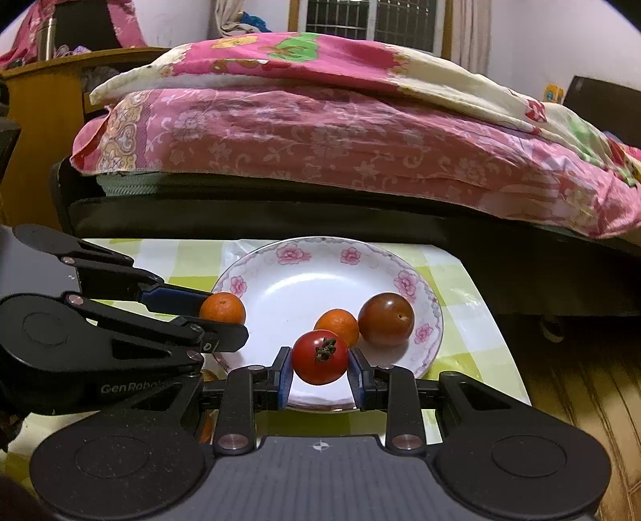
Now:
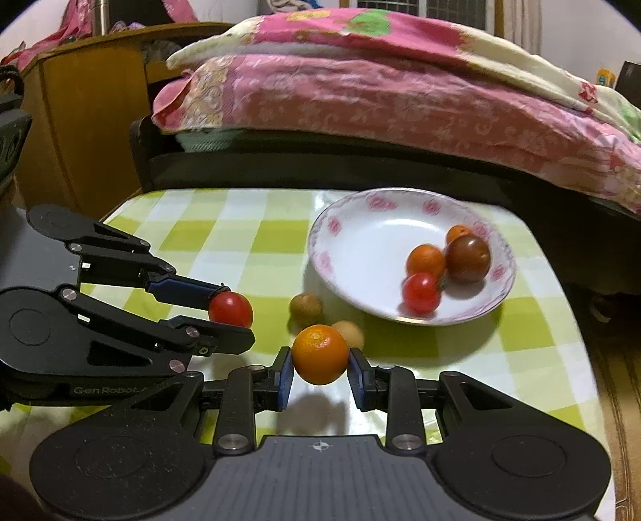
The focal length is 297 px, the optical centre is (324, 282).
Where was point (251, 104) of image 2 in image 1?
[162, 145]
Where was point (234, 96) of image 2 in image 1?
[147, 136]
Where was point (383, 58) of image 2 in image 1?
[303, 87]
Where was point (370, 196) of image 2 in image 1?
[281, 247]
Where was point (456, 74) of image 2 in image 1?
[384, 101]
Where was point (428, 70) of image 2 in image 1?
[352, 98]
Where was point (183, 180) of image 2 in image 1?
[100, 227]
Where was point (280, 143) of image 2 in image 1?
[192, 187]
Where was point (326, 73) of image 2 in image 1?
[240, 107]
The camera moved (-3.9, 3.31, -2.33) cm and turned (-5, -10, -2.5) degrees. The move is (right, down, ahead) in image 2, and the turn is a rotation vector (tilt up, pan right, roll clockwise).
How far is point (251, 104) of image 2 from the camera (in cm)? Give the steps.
In image 1: (162, 145)
Lens distortion: too large to triangulate
Depth by eye ≈ 32.4 cm
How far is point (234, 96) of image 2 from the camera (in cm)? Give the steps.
In image 1: (147, 136)
Lens distortion: too large to triangulate
Depth by eye ≈ 32.2 cm
